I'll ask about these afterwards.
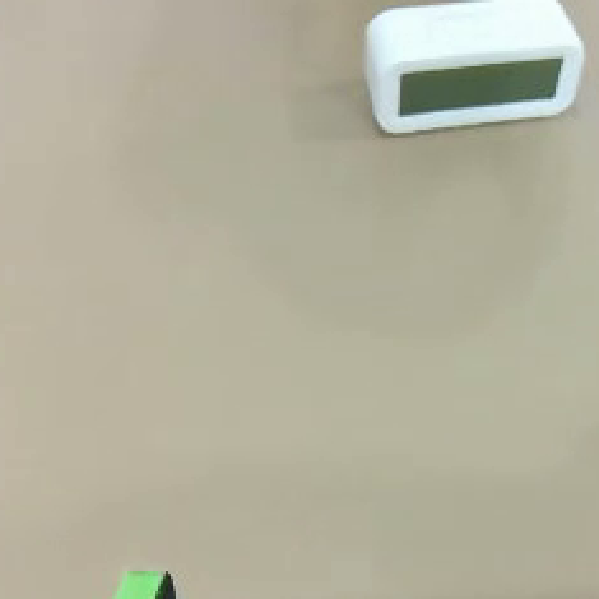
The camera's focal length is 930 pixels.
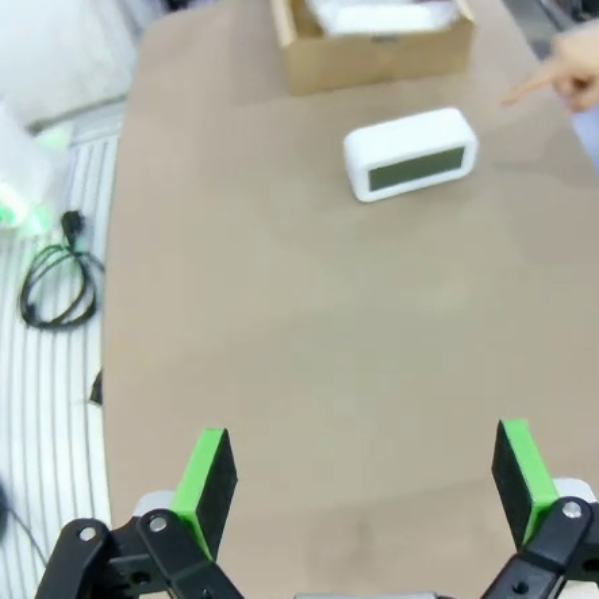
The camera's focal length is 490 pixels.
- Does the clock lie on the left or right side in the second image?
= right
